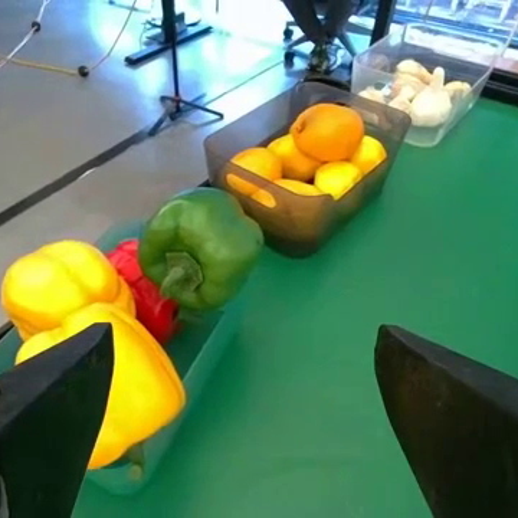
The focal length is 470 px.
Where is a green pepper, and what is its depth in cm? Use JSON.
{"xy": [199, 246], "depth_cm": 28.6}
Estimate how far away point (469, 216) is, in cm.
48.9
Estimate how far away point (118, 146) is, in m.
2.16
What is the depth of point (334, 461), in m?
0.32
